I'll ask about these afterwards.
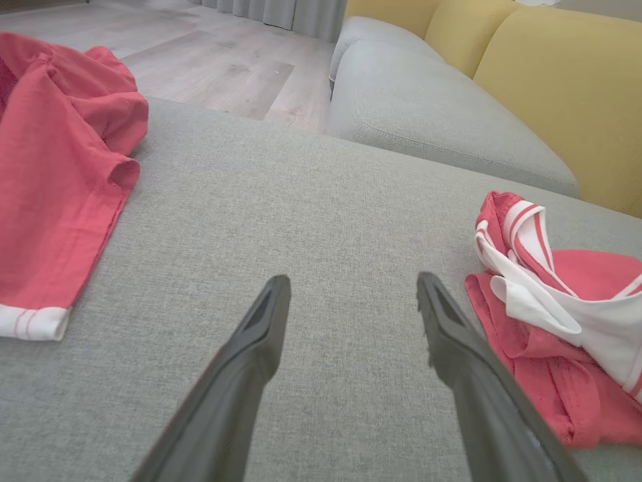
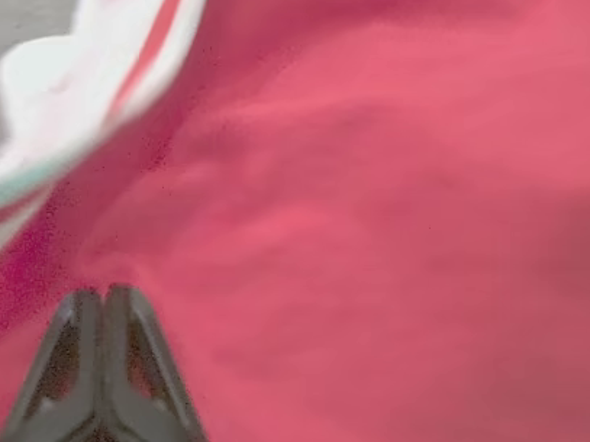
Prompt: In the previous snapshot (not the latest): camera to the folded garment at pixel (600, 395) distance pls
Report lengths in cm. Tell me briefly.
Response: That's 17.2 centimeters.

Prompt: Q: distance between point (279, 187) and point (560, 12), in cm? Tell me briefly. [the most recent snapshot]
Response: The distance is about 5.9 centimeters.

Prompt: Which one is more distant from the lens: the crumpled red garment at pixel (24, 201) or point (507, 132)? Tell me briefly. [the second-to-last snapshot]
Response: Farther: point (507, 132)

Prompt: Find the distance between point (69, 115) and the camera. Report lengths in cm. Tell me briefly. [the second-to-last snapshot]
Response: Point (69, 115) sits about 23.8 centimeters away.

